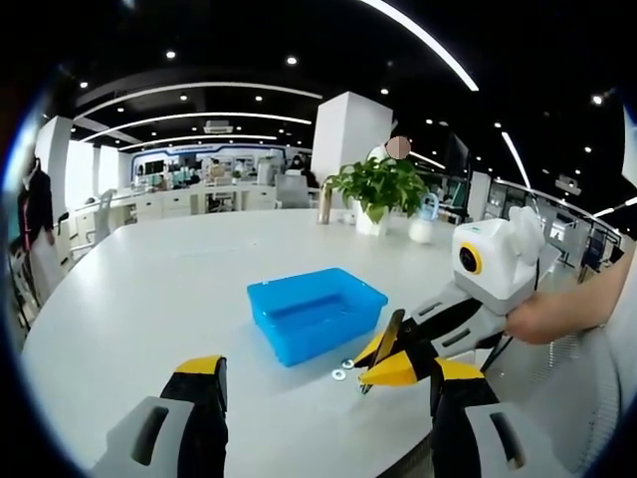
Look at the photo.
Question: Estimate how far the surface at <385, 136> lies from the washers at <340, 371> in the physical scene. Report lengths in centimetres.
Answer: 341.1 cm

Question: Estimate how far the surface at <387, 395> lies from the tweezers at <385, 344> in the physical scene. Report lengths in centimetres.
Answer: 8.4 cm

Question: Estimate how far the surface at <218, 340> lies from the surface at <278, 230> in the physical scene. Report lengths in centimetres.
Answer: 54.7 cm

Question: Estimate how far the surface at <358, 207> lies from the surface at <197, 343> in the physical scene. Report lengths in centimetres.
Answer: 72.5 cm

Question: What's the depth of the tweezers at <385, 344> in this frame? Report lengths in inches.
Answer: 6.6 in

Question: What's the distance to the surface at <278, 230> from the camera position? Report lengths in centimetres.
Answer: 74.1 cm

